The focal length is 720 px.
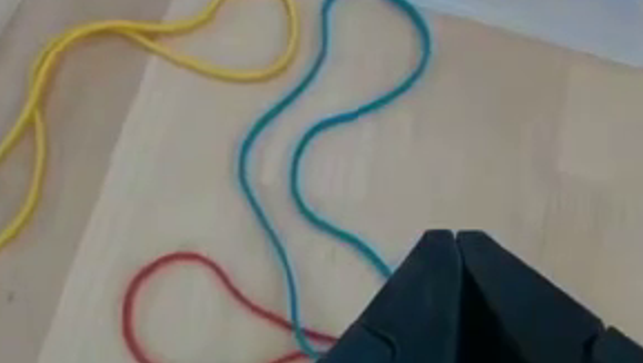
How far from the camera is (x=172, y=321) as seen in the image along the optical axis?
0.727ft

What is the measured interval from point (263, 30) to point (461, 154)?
0.080 metres

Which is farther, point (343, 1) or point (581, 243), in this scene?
point (343, 1)

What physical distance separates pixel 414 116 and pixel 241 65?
6.1cm

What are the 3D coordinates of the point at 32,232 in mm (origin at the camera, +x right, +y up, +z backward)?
(-88, -15, -228)

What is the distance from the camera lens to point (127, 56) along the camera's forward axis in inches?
9.58

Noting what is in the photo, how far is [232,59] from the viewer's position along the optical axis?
24.4 cm

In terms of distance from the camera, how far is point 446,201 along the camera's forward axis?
0.233 meters

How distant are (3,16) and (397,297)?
21.3 cm

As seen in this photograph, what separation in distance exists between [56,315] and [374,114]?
11.6 centimetres

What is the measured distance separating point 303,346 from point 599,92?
0.132 m

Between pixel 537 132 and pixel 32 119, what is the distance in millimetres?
166

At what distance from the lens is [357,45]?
246mm

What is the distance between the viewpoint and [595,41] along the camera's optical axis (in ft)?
0.793

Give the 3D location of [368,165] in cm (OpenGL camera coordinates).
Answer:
(1.6, 0.5, -23.5)

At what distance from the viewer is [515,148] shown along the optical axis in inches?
9.36

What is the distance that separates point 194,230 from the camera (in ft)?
0.751

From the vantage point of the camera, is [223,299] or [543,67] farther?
[543,67]

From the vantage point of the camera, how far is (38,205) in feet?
0.755

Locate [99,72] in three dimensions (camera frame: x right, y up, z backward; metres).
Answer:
(-0.073, 0.036, -0.242)

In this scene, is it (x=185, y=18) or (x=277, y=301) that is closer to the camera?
(x=277, y=301)
